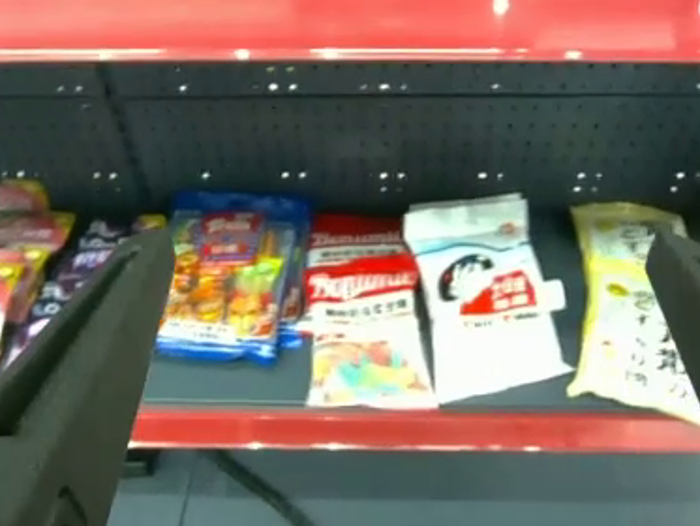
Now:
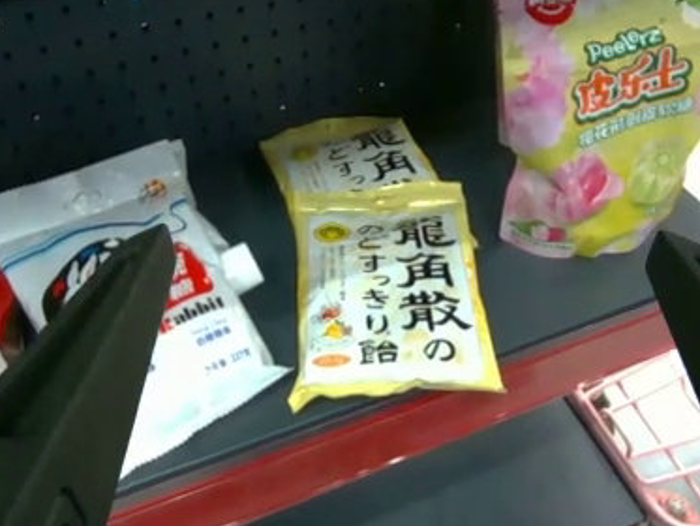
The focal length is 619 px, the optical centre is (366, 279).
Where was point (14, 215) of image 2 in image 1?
[427, 223]
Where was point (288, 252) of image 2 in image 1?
[580, 291]
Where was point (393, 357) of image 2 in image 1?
[643, 384]
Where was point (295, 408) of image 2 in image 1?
[571, 394]
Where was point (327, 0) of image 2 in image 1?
[657, 129]
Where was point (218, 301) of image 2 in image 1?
[539, 313]
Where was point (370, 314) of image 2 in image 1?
[635, 352]
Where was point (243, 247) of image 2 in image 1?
[557, 282]
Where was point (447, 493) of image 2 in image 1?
[615, 504]
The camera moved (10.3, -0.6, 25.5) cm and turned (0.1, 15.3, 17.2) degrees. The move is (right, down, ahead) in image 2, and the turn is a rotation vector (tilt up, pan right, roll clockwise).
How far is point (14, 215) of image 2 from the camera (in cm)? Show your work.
Match in image 1: (427, 223)
Lens distortion: small
Without the rotation = (427, 223) rotated by (-0.1, -15.3, -17.2) degrees = (243, 233)
Parallax in x = 243 − 14 = 229 px
Pixels from centre = 243 − 366 = -123 px
Depth = (focal length × move right − pixels from centre × move ahead) ÷ parallax = (619 × 10.3 − (-123) × 25.5) ÷ 229 = (6375.7 − (-3136.5)) ÷ 229 = 9512.2 ÷ 229 = 41.5 cm
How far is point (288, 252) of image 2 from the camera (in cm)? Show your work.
Match in image 1: (580, 291)
Lens distortion: small
Without the rotation = (580, 291) rotated by (-0.1, -15.3, -17.2) degrees = (404, 255)
Parallax in x = 404 − 288 = 116 px
Pixels from centre = 404 − 366 = 38 px
Depth = (focal length × move right − pixels from centre × move ahead) ÷ parallax = (619 × 10.3 − 38 × 25.5) ÷ 116 = (6375.7 − 969) ÷ 116 = 5406.7 ÷ 116 = 46.6 cm
